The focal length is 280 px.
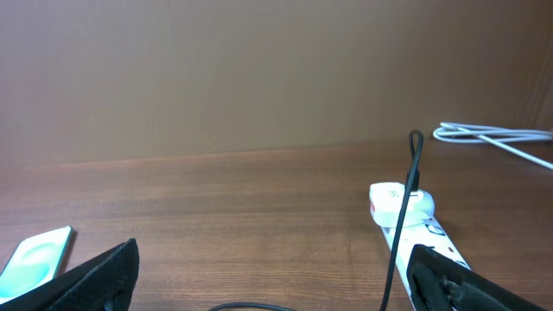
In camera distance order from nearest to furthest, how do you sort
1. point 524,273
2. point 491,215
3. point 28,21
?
1. point 524,273
2. point 491,215
3. point 28,21

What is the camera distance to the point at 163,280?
326mm

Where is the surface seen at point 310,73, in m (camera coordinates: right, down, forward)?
(0.073, -0.160, 0.554)

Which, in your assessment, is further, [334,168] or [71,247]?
[334,168]

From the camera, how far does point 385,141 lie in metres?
0.61

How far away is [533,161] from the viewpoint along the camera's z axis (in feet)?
1.58

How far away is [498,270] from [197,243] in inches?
13.90

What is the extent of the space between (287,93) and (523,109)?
47.7cm

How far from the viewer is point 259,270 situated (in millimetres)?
326

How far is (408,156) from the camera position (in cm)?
54.2

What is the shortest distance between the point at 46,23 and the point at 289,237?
1.995 ft

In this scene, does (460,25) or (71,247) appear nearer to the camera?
(71,247)

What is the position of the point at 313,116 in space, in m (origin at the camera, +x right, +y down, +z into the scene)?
(0.083, -0.082, 0.592)

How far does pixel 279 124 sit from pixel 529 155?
45.7 centimetres

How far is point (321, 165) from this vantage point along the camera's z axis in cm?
54.2

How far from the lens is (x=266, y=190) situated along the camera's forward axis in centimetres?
48.0

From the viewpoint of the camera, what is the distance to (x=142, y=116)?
61.1cm
